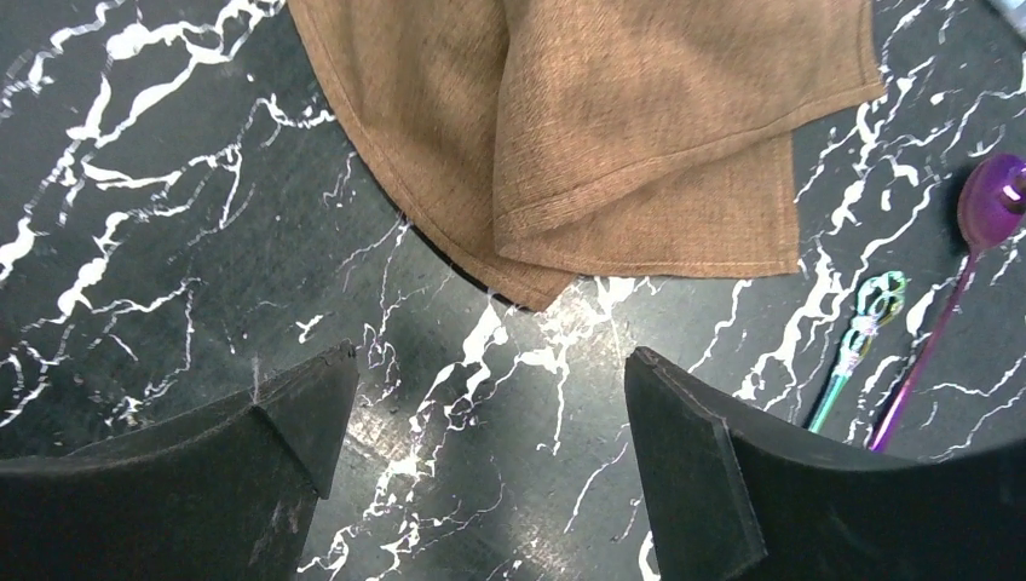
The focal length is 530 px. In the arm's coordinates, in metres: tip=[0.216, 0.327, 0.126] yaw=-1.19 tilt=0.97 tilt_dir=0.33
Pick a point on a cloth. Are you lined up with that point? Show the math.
Cloth: at (568, 127)
Spot straight below the gripper: (478, 352)
Error right in the picture ≈ 0.028 m
Error up in the picture ≈ 0.075 m
Picture right, in the arm's axes = (cos(yaw), sin(yaw)) = (cos(-1.19), sin(-1.19)) = (0.372, -0.928)
Picture up, in the arm's axes = (-sin(yaw), cos(yaw)) = (0.928, 0.372)
Move = error right × picture right + error up × picture up = 0.028 × (0.372, -0.928) + 0.075 × (0.928, 0.372) = (0.080, 0.002) m
New position = tip + move = (0.216, 0.327) + (0.080, 0.002) = (0.296, 0.329) m
Distance to move = √(0.080² + 0.002²) = 0.080 m
Lined up (within 0.02 m)? 0.080 ≥ 0.02, so no
